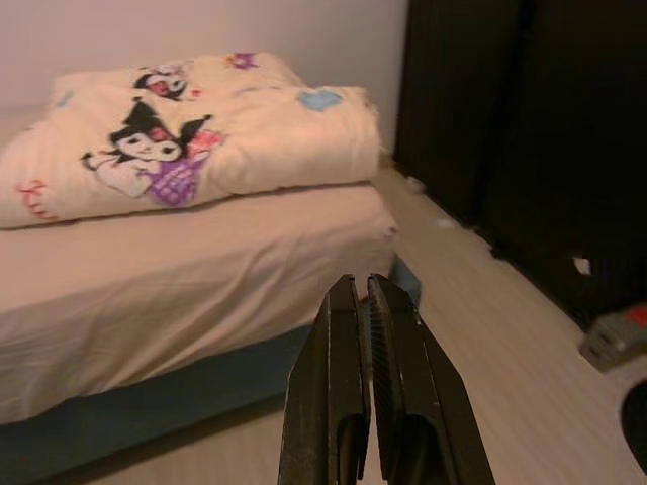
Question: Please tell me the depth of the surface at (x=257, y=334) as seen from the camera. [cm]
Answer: About 69.3 centimeters

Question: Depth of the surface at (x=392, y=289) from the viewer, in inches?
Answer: About 4.0 inches

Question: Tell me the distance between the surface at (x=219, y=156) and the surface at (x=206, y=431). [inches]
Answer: About 23.2 inches

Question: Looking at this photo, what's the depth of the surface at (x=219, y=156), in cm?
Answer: About 67.4 centimeters

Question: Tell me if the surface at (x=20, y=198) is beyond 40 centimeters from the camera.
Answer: Yes

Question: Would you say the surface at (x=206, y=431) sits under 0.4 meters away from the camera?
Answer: No

